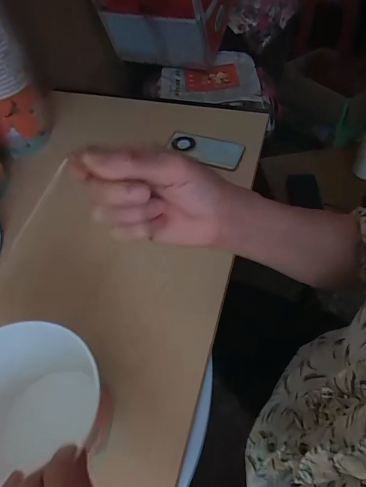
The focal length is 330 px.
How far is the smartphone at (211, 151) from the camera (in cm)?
71.4
